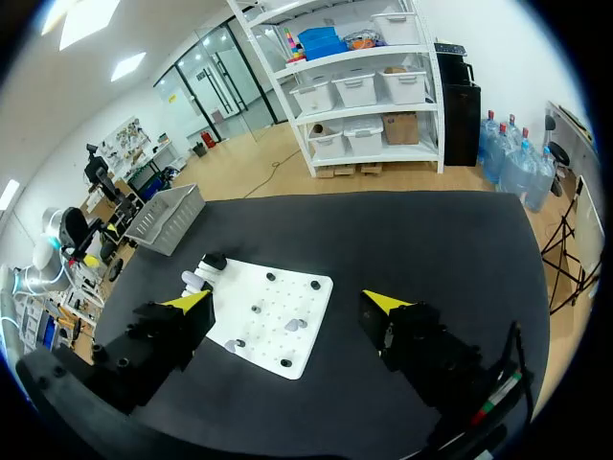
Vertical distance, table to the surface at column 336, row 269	0.000 m
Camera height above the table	0.271 m
